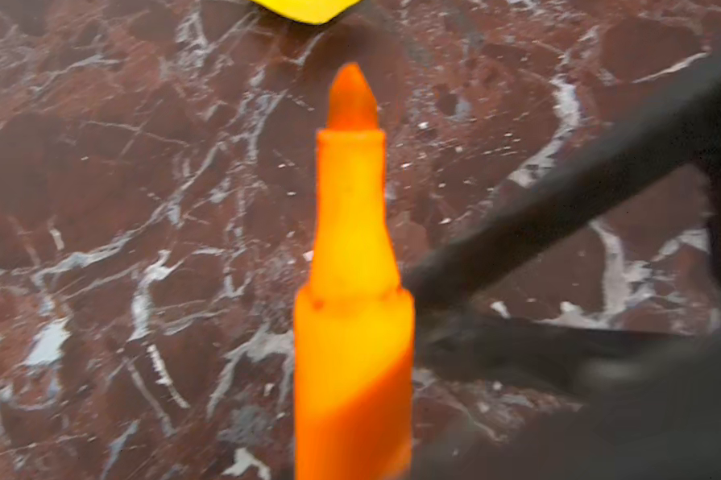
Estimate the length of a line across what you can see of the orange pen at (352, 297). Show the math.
True span ≈ 1.4 cm
Edge pixels: (296, 297), (412, 297)
Apparent span = 412 - 296 = 116 px
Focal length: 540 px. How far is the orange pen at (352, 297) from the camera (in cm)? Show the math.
Depth = focal length · true span / apparent span = 540 · 1.4 / 116 = 6.5 cm
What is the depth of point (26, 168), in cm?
29.1
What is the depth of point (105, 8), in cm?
37.3
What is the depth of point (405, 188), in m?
0.28
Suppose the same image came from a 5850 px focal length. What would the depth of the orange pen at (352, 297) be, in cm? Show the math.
Depth = focal length · true span / apparent span = 5850 · 1.4 / 116 = 70.6 cm
